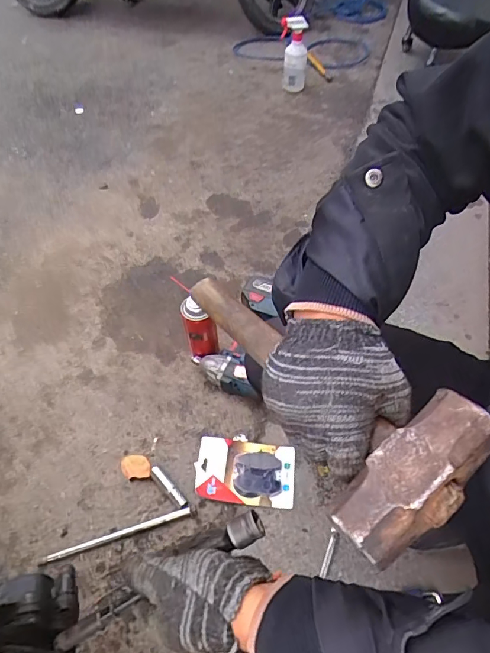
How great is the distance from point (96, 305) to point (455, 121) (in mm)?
815

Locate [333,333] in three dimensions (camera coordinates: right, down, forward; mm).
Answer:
(63, 5, 308)

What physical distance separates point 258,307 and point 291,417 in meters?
0.57

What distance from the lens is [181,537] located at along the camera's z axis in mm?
686

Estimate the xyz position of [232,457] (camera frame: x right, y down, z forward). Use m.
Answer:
(-0.021, 0.228, 0.755)

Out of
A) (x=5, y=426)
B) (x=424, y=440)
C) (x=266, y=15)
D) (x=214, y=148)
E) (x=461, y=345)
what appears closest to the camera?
(x=424, y=440)

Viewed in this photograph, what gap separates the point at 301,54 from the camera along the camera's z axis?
1.46 metres

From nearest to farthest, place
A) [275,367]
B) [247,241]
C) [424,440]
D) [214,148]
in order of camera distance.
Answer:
1. [424,440]
2. [275,367]
3. [247,241]
4. [214,148]

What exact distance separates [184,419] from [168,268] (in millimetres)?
391

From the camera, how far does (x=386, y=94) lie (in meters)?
1.49

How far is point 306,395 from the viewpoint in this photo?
0.959 ft

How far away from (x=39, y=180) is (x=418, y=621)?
1.36 meters

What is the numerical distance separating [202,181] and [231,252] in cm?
28.4

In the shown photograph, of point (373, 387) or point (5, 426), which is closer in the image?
point (373, 387)

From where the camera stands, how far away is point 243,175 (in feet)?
4.03

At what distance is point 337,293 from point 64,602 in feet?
1.14

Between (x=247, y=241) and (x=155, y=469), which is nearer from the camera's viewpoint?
(x=155, y=469)

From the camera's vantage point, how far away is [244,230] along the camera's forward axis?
1.10 m

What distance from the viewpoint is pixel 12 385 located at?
843 mm

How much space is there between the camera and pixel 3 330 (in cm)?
92.6

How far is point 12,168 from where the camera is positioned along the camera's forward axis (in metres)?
1.27

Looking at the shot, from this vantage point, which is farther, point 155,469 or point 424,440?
point 155,469

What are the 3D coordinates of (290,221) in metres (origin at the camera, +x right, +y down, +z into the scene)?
(0.120, -0.274, 1.130)
